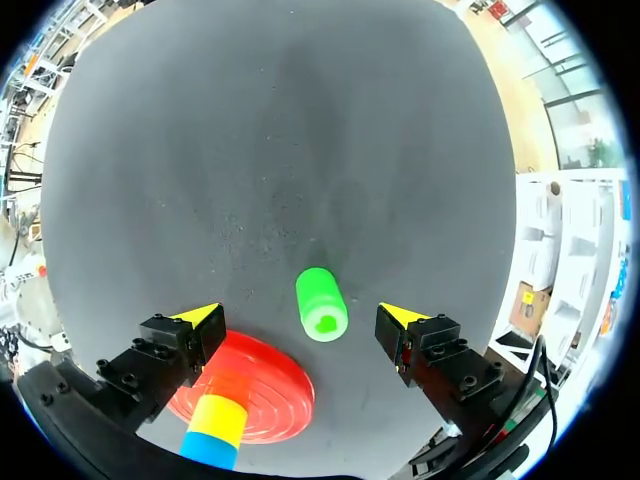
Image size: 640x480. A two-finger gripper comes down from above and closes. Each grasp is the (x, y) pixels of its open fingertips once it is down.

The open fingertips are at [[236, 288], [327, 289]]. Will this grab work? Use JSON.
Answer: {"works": false, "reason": "finger_hits_object"}

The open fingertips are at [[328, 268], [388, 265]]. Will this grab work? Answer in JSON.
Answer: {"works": false, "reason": "finger_hits_object"}

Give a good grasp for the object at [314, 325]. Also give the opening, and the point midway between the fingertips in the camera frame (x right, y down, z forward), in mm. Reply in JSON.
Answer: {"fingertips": [[282, 303], [356, 288]], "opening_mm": 46, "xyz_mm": [7, 38, 124]}

